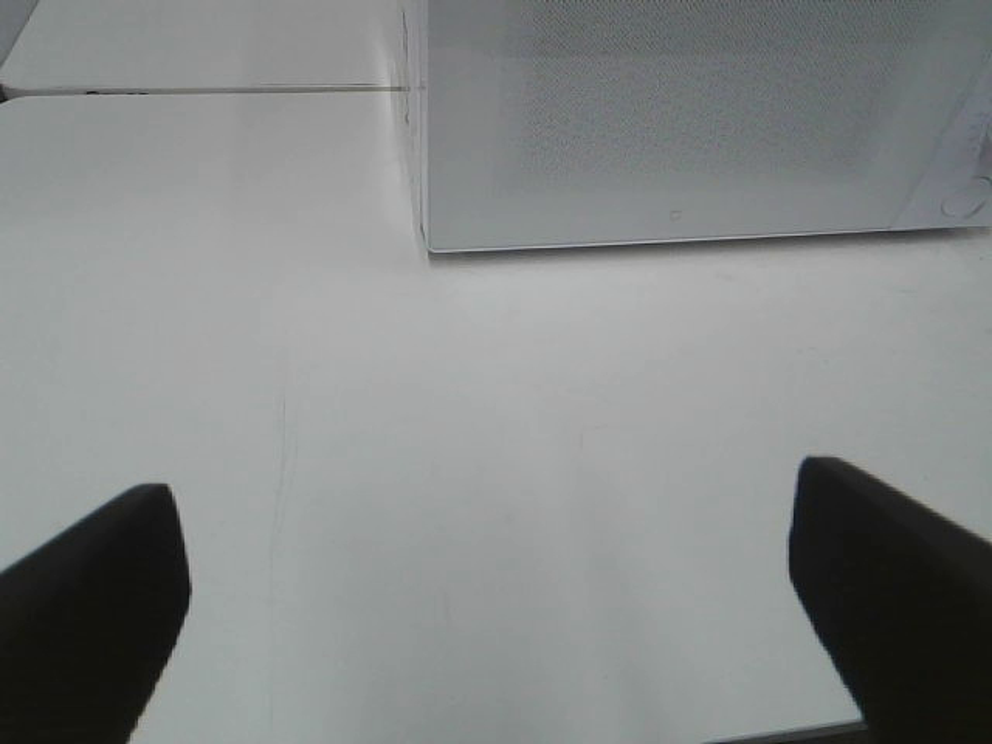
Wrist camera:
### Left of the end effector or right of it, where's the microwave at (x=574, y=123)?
right

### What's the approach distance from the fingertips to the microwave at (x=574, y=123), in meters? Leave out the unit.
0.380

